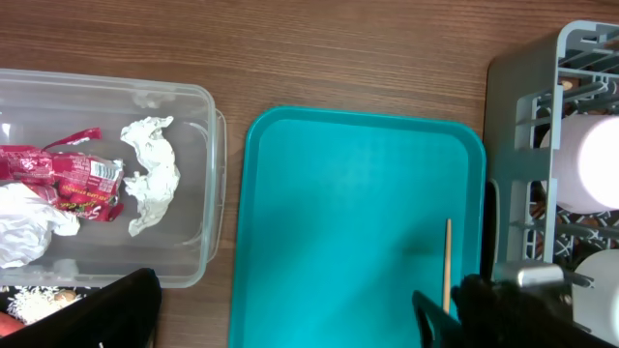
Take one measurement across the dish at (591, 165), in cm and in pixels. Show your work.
Real span ≈ 11.0 cm
Edge pixels: (586, 115), (586, 213)
Apparent span = 213 − 115 = 98 px
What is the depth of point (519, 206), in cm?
35.6
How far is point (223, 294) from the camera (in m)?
0.384
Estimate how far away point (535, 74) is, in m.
0.342
